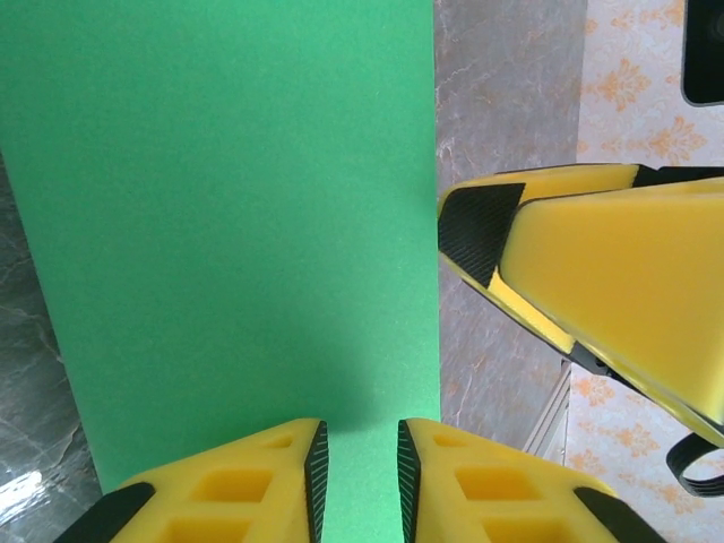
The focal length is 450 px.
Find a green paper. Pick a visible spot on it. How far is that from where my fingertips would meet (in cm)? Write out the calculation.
Where the fingertips would meet: at (362, 437), depth ≈ 9.4 cm
Green paper: at (220, 161), depth ≈ 8.1 cm
Forward = object depth - fingertip depth = 8.1 - 9.4 = -1.3 cm
Right of the fingertips ≈ -2.6 cm
Down from the fingertips ≈ -5.5 cm
Total distance = √(forward² + right² + down²) = √((-1.3)² + (-2.6)² + (-5.5)²) = 6.2 cm
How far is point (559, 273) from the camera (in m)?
0.075
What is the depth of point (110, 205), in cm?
7.7
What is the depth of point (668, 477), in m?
0.642
